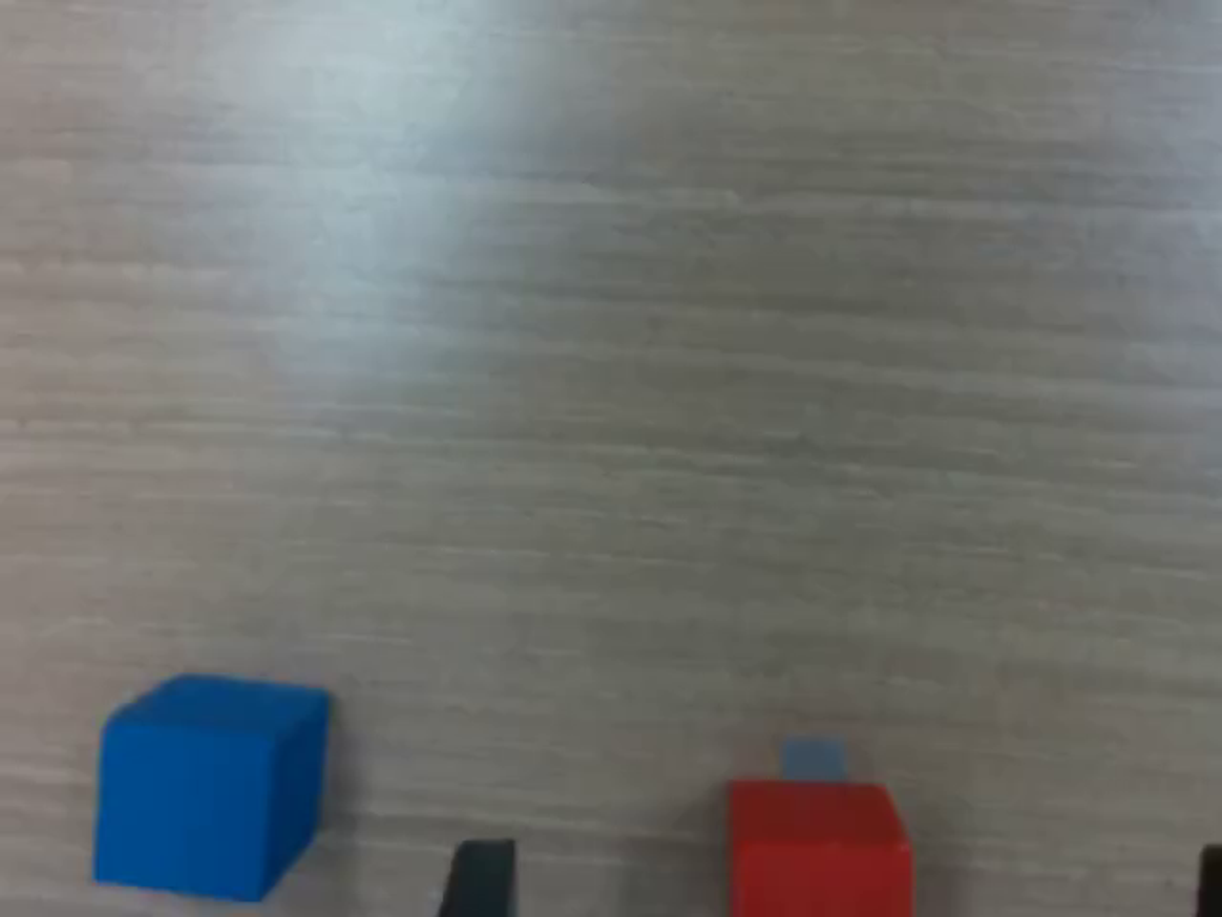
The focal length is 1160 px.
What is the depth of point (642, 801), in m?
0.19
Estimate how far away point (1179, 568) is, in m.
0.18
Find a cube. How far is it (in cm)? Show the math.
Position in the image: (210, 768)
Edges: (99, 772), (319, 799)
Size in pixels = √((319 - 99)² + (799 - 772)²) = 222 px
Real size ≈ 3.5 cm
Depth = focal length · real size / size in pixels = 1160 · 3.5 / 222 = 18.3 cm
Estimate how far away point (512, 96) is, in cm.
18.7
